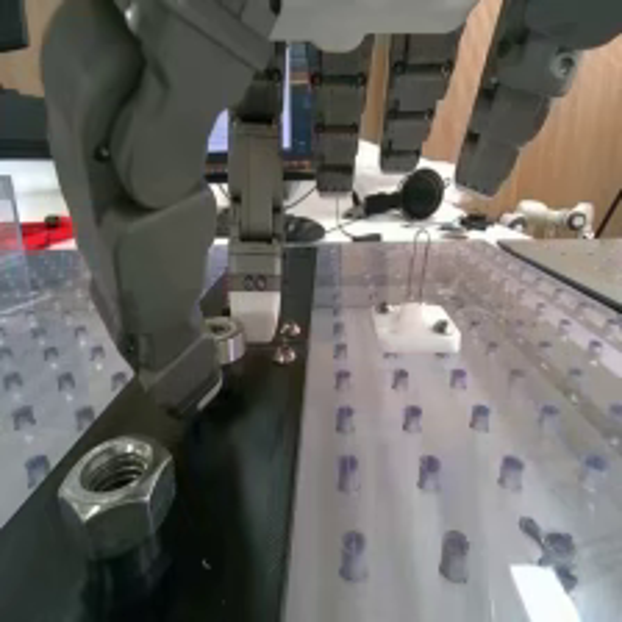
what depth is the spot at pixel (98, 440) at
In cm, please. 11.5 cm
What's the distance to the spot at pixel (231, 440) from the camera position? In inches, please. 4.5 in
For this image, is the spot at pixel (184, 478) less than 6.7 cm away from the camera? no
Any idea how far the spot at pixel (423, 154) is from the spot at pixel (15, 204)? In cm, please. 231.1 cm
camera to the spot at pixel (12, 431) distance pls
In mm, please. 135 mm
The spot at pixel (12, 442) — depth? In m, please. 0.131 m
